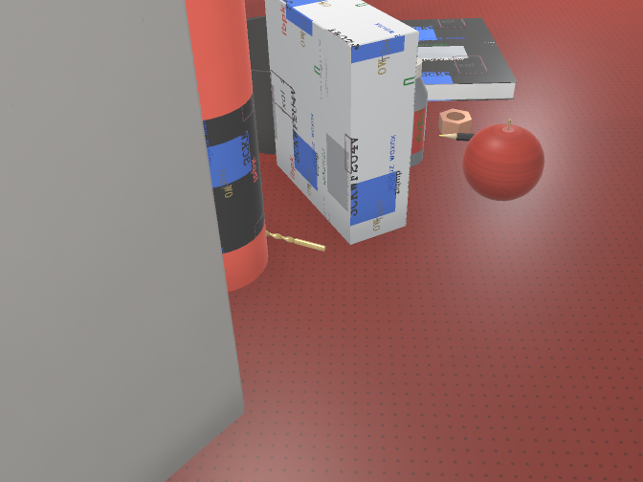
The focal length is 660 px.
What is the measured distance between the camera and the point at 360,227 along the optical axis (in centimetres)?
57.6

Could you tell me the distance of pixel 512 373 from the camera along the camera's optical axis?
46.4cm

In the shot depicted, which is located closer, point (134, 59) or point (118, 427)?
point (134, 59)

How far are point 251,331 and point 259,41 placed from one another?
0.424 m

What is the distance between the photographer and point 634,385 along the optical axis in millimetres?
453

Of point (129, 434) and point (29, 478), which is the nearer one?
point (29, 478)

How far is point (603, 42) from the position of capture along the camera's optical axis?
3.064 feet

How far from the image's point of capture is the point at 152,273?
0.324m

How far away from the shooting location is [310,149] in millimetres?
598

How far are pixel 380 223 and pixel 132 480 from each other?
0.304 meters

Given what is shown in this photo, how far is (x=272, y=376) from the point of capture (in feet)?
1.529

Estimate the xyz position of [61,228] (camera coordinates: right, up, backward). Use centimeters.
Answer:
(-10.8, 0.5, -27.3)

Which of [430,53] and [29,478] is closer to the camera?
[29,478]

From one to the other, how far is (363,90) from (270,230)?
16.7 centimetres

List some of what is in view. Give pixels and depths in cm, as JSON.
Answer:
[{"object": "box", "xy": [343, 109], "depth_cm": 51.3}, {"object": "nut", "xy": [454, 121], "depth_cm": 72.4}, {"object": "book", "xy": [461, 60], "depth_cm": 84.1}]

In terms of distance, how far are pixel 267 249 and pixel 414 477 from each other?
23.8 centimetres

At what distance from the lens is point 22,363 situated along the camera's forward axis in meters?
0.285

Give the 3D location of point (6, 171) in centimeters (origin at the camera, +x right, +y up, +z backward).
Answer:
(-11.8, 2.6, -24.4)
